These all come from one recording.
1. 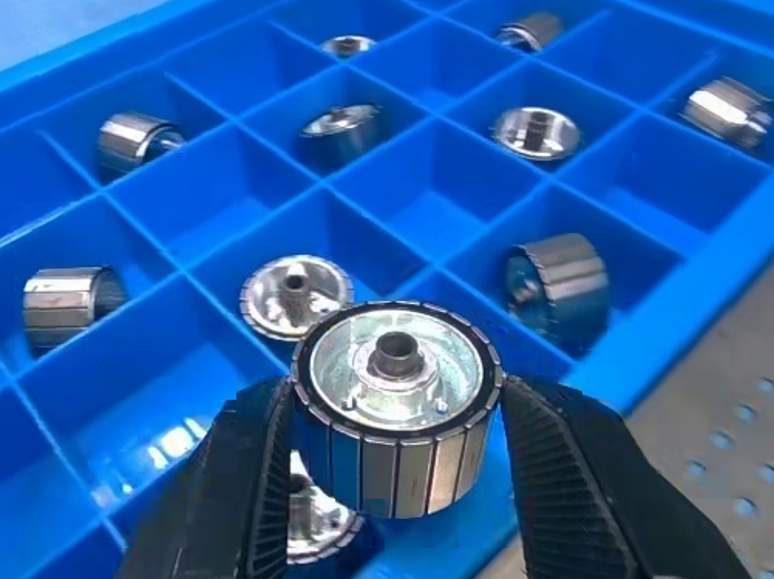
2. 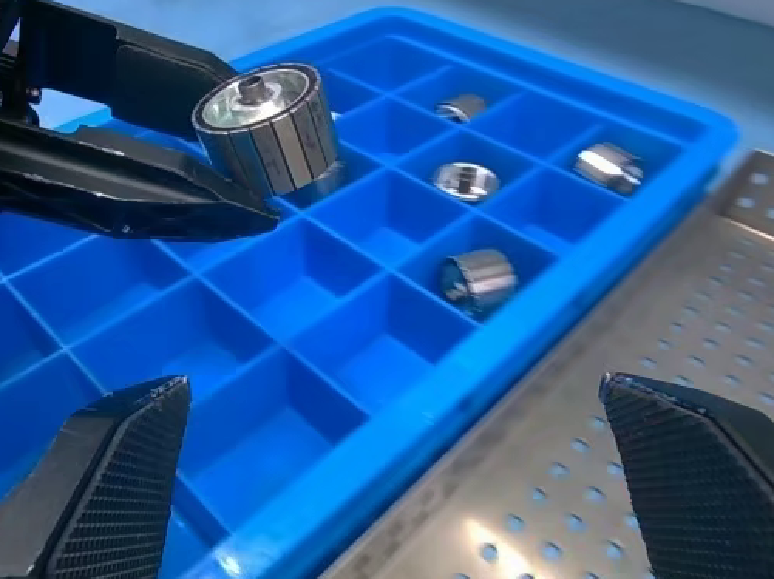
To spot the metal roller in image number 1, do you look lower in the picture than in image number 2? yes
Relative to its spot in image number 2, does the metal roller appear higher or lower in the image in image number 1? lower
